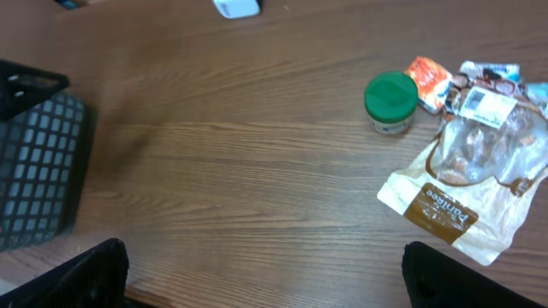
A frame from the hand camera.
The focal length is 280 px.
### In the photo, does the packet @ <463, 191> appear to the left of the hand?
No.

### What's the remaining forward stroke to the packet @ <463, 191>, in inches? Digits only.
8.7

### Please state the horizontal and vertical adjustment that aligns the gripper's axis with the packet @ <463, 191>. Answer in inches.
right by 9.3; down by 4.5

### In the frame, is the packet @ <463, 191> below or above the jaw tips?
Above.

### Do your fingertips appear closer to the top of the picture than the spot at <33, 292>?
Yes.

